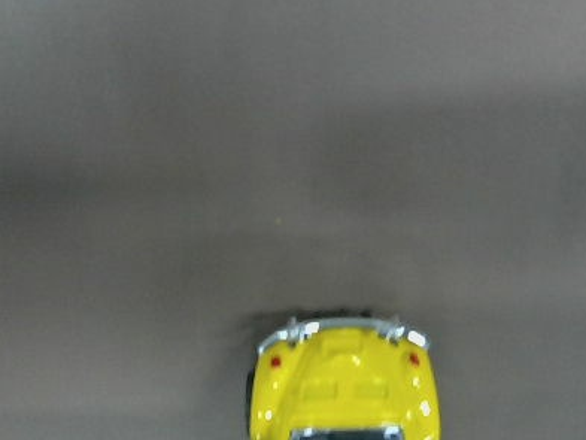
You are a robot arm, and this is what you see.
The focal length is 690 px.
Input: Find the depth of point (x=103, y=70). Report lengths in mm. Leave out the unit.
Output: 180
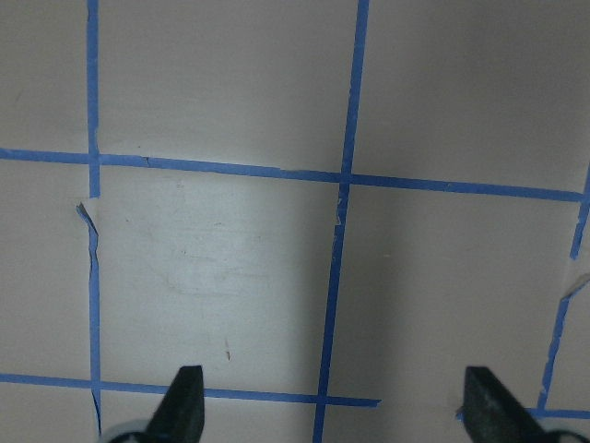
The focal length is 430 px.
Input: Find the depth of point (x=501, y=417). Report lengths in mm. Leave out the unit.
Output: 118
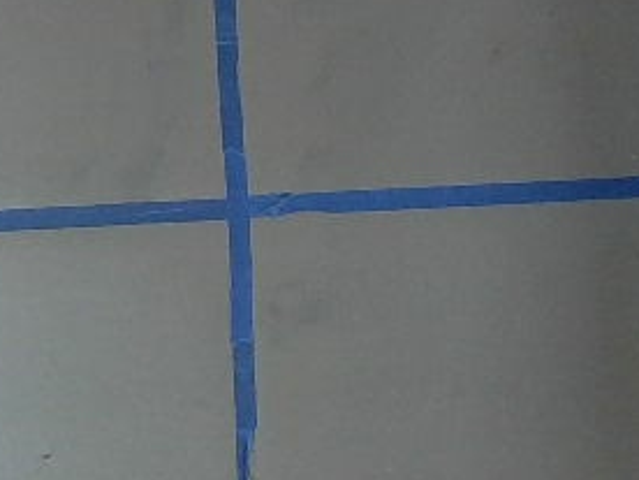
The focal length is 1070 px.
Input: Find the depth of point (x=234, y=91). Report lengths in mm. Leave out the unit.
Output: 494
